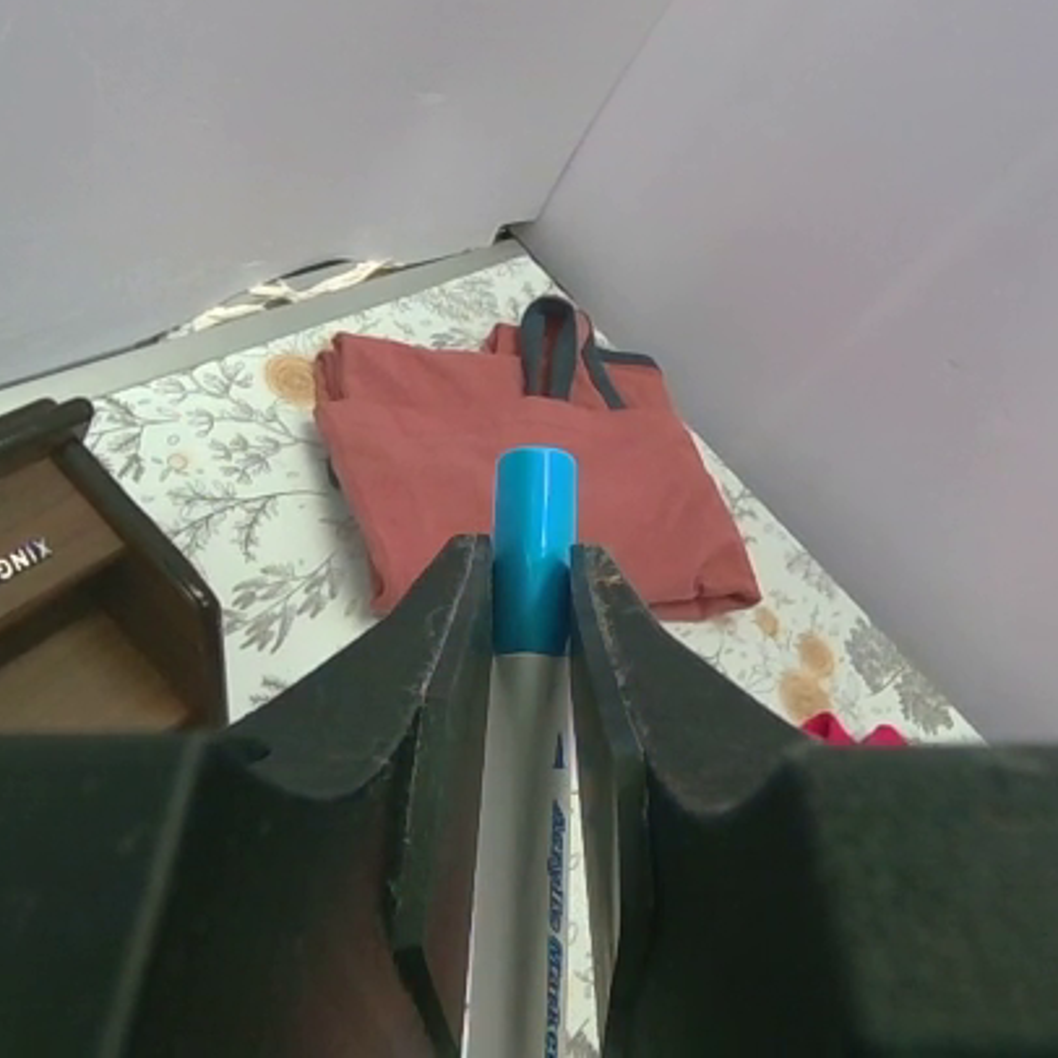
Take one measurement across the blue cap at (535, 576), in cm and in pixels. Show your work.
True span: about 3.0 cm
Endpoints: (535, 446), (535, 652)
Span in the image = 652 - 446 = 206 px
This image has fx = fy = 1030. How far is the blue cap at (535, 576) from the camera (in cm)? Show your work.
Distance = focal length * true span / span in the image = 1030 * 3.0 / 206 = 15.0 cm
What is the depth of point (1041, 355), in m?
0.622
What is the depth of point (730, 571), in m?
0.608
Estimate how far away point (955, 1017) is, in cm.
2.8
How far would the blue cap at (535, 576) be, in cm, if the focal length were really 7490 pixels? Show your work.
Distance = focal length * true span / span in the image = 7490 * 3.0 / 206 = 109.1 cm
